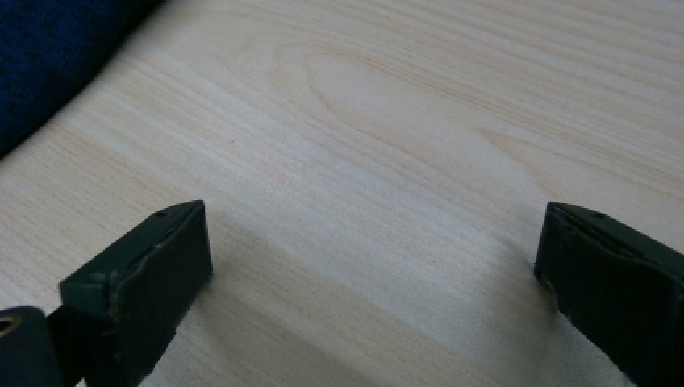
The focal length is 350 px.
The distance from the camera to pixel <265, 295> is 4 inches.
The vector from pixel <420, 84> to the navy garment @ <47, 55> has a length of 5 inches.
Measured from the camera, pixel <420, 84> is 5 inches away.
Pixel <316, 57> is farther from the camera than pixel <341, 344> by 2 inches.
